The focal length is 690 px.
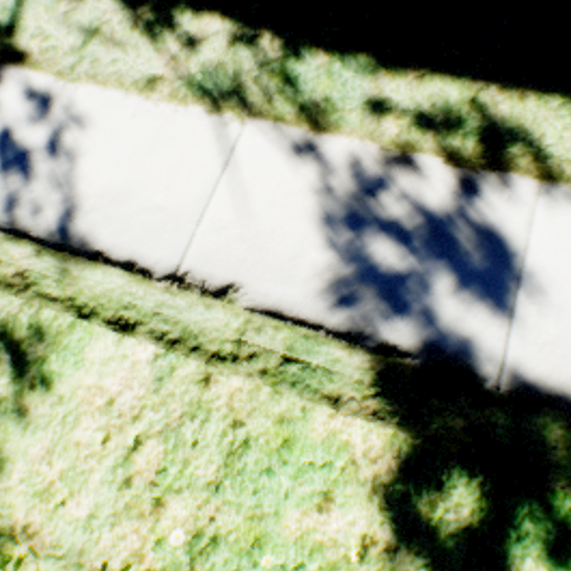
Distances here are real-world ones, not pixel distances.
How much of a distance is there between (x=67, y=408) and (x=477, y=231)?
2425 mm

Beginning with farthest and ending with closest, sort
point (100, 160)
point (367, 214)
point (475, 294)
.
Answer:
1. point (100, 160)
2. point (367, 214)
3. point (475, 294)

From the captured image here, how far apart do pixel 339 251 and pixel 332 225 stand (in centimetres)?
16

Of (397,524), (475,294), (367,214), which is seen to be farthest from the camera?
(367,214)

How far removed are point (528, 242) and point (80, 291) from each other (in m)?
2.50

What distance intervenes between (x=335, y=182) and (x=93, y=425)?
190 cm

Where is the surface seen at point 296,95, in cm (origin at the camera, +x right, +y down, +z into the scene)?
(6, -122, 426)

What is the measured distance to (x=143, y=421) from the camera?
3769mm

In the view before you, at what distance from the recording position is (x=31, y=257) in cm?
411

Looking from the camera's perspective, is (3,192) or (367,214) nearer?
(367,214)

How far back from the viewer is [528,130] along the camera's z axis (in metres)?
3.94

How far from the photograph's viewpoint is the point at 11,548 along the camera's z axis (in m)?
3.64

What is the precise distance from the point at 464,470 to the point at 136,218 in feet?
7.35

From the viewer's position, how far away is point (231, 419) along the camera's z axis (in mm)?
3708

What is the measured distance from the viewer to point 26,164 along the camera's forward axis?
14.4ft

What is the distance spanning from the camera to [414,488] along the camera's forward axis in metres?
3.47

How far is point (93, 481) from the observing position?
370 centimetres

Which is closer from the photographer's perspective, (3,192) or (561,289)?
(561,289)

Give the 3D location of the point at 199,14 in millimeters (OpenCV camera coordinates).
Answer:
(-615, -1937, 4630)

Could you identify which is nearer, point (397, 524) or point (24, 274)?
point (397, 524)

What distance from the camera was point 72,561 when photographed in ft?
11.7

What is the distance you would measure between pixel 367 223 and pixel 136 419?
1.64 metres

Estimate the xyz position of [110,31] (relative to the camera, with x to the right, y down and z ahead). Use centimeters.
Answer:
(-126, -184, 469)
